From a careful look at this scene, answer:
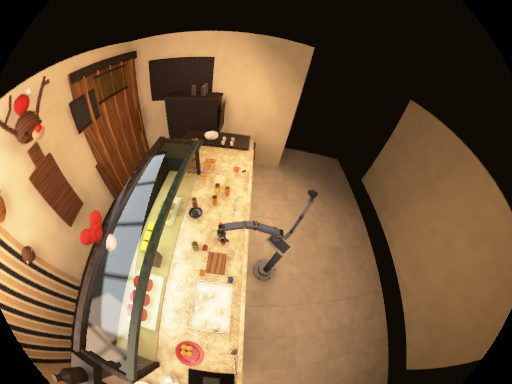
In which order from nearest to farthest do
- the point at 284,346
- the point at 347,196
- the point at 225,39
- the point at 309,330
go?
the point at 284,346
the point at 309,330
the point at 225,39
the point at 347,196

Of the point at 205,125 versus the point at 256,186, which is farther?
the point at 256,186

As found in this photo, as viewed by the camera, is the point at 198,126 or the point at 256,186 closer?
the point at 198,126

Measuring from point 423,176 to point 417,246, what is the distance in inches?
57.14

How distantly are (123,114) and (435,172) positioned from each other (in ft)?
20.349

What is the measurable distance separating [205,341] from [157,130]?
402.5 centimetres

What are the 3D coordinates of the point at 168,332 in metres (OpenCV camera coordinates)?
(-0.776, 1.247, 0.992)

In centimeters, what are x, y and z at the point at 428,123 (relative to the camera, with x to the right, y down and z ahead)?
(365.6, -145.2, 202.5)

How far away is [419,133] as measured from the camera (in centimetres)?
232.6

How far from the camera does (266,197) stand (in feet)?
11.298

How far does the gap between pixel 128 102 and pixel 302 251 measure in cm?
439.2

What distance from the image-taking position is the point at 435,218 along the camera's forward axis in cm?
188.9

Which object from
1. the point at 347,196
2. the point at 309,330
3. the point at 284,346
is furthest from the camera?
the point at 347,196

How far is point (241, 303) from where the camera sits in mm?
1300

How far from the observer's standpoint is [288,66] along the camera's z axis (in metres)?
2.350

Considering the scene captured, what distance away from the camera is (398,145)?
3.025 meters

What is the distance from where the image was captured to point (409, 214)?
2.600 m

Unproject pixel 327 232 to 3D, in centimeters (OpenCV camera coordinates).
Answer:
(142.2, 80.6, 310.3)

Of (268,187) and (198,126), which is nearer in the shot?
(198,126)

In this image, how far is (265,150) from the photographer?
3.775 metres

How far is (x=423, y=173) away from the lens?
2.284m

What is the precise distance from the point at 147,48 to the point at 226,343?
4.459 metres

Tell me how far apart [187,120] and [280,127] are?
1865mm
